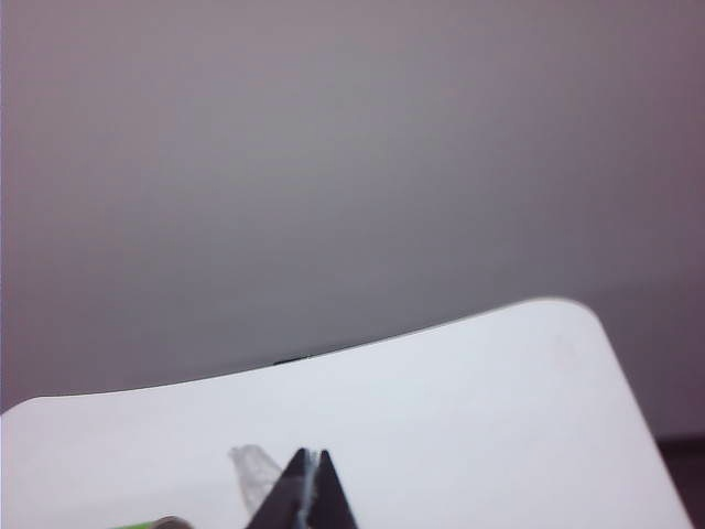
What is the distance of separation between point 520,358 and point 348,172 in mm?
442

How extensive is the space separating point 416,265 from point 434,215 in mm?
100

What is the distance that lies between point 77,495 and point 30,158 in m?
0.611

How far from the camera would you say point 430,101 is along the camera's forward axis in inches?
27.85

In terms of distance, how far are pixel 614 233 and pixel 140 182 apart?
76.6 centimetres

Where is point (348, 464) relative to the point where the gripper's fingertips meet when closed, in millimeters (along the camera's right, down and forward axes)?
(1, 124, 307)

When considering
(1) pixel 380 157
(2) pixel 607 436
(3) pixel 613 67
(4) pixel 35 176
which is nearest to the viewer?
(2) pixel 607 436

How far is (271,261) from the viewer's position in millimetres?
894

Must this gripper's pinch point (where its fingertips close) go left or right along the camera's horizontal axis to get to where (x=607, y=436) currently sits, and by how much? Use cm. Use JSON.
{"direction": "right", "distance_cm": 17.9}

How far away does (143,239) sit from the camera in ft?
2.959

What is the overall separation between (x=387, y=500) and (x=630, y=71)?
1.993ft

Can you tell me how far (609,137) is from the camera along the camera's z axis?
0.699 m

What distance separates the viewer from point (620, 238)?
77.9 centimetres

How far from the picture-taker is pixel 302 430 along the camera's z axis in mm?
453

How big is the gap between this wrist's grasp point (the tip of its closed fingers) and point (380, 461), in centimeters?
32.3

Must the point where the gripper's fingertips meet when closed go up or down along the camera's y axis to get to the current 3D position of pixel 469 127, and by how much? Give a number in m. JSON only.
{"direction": "up", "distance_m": 0.231}

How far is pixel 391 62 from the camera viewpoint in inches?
27.03

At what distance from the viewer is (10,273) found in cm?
99.0

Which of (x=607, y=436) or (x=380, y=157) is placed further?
(x=380, y=157)

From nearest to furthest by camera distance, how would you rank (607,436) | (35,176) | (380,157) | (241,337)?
1. (607,436)
2. (380,157)
3. (35,176)
4. (241,337)

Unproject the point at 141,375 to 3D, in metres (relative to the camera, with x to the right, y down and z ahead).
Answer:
(-0.474, 0.245, 1.097)

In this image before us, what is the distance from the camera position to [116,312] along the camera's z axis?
1007mm

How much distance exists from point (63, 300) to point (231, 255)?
39.2 cm

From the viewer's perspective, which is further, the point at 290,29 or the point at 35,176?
the point at 35,176

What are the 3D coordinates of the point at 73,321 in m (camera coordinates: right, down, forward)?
(-0.587, 0.120, 1.036)

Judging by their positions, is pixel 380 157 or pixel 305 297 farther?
pixel 305 297

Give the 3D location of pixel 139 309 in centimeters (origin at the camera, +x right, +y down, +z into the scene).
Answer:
(-43.4, 9.1, 99.5)
